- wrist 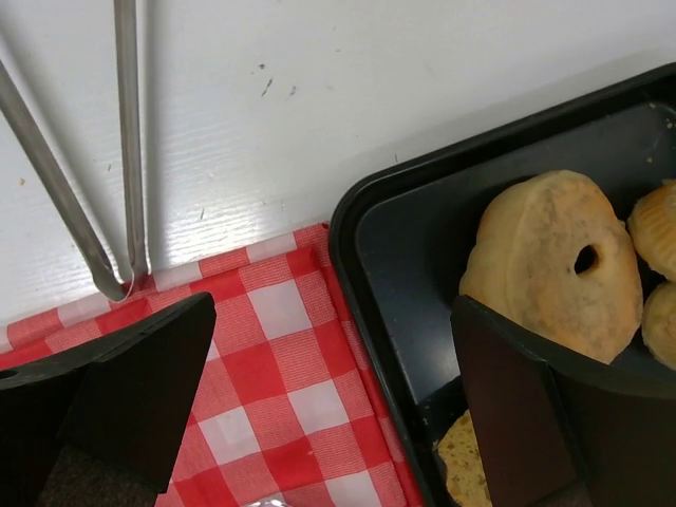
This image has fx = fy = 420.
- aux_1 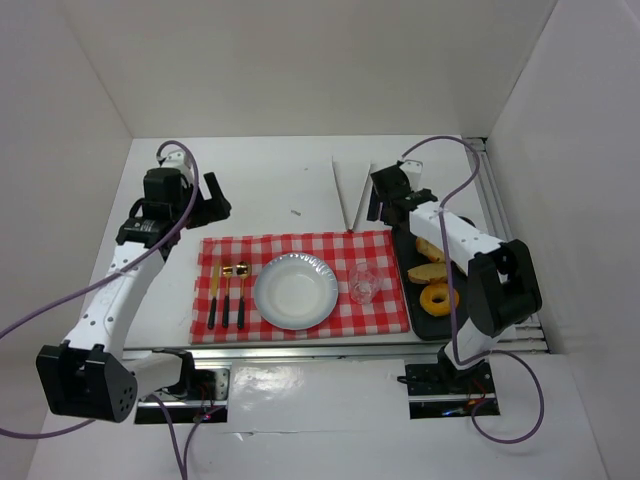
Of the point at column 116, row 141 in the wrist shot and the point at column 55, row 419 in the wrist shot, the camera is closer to the point at column 55, row 419 in the wrist shot.
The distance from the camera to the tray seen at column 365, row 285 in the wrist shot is 24 cm.
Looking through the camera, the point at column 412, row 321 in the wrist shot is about 25 cm away.
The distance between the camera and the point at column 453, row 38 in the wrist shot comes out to 23 cm.
